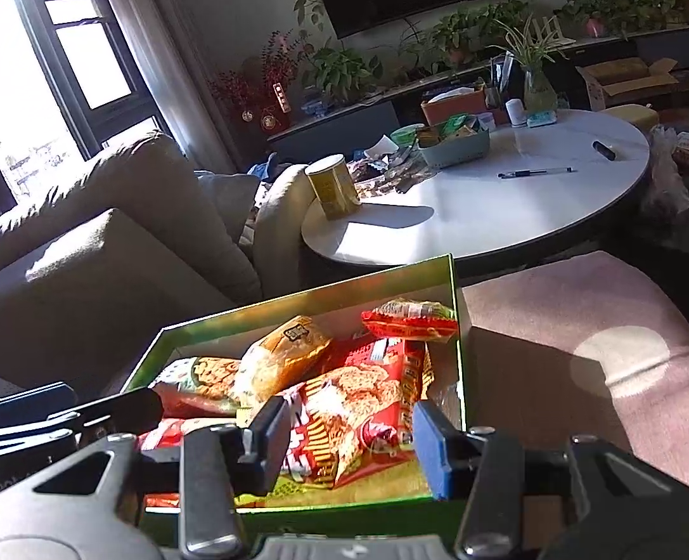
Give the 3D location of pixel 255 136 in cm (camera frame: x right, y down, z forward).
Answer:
(-47.8, -76.7, 241.5)

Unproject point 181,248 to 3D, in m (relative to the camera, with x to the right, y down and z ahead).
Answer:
(-0.240, -0.047, 0.667)

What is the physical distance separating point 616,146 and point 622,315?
2.158ft

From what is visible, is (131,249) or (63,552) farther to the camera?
(131,249)

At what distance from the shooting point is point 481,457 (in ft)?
0.298

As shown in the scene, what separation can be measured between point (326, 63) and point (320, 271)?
65.60 inches

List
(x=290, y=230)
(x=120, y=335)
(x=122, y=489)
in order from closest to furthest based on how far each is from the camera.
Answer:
(x=122, y=489) → (x=120, y=335) → (x=290, y=230)

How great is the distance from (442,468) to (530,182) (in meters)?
0.796

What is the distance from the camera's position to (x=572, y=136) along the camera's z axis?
2.996 feet

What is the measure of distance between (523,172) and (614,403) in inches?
26.19

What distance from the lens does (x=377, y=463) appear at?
0.724ft

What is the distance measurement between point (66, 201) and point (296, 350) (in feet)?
1.574

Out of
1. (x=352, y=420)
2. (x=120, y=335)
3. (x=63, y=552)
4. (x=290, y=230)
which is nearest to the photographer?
(x=63, y=552)

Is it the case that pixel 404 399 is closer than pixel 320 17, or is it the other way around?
pixel 404 399

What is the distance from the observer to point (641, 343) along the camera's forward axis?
27.5 cm

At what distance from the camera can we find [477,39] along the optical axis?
6.840 ft

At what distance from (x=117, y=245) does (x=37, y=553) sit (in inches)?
21.33

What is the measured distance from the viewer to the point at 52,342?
2.143 ft

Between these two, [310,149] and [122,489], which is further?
[310,149]

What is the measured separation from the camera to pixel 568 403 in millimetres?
268

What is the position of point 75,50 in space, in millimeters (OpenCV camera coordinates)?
(-1260, -1082, 1754)

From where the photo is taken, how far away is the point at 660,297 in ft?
0.988

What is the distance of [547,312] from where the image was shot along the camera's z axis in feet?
1.136
